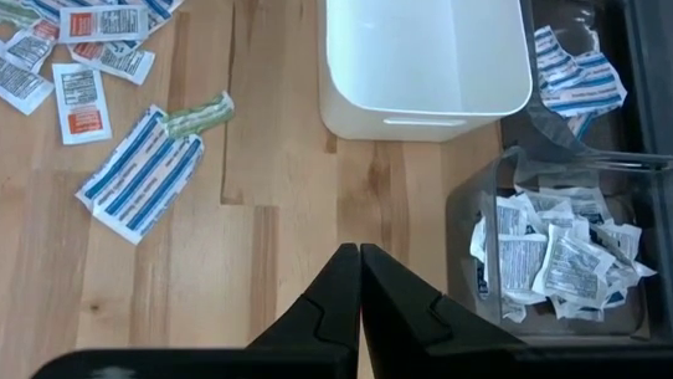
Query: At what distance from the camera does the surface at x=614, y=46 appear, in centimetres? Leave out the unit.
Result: 38.7
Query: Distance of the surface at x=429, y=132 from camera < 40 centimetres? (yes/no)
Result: Yes.
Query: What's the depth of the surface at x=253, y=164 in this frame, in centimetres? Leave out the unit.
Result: 30.8
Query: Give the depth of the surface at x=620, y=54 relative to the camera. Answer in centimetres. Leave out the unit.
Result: 38.2
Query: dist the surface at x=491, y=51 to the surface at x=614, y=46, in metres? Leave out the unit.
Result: 0.167
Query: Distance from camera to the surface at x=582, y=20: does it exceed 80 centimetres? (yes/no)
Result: No.
